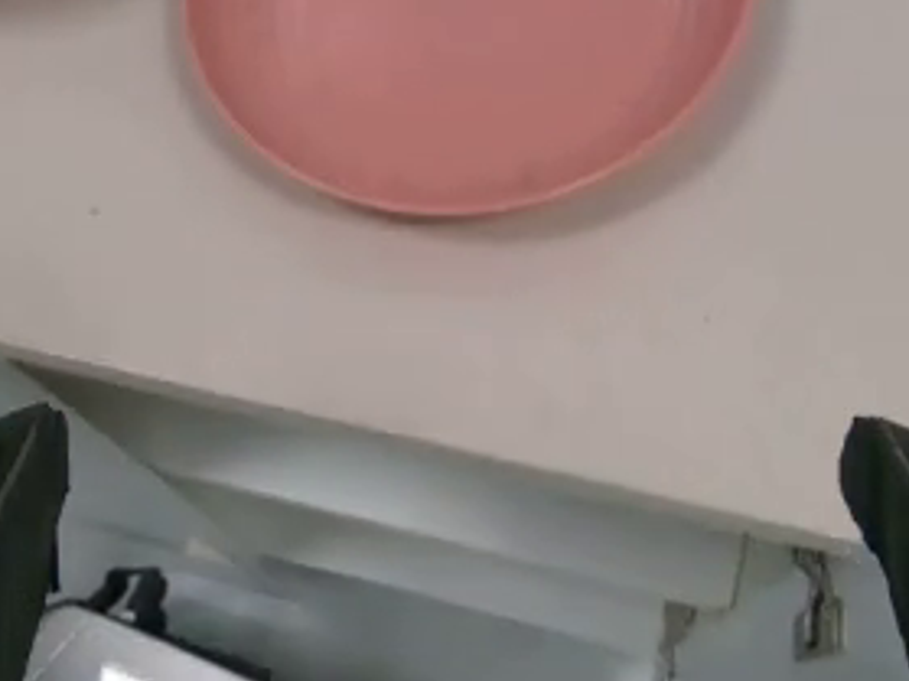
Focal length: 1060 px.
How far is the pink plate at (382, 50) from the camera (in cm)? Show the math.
True size: about 16.6 cm
Edge pixels: (193, 50), (734, 50)
Size in pixels = 734 - 193 = 541 px
Distance from the camera = focal length * true size / size in pixels = 1060 * 16.6 / 541 = 32.5 cm
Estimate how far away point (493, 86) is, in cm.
34.0
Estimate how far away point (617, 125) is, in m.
0.321
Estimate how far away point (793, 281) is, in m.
0.307
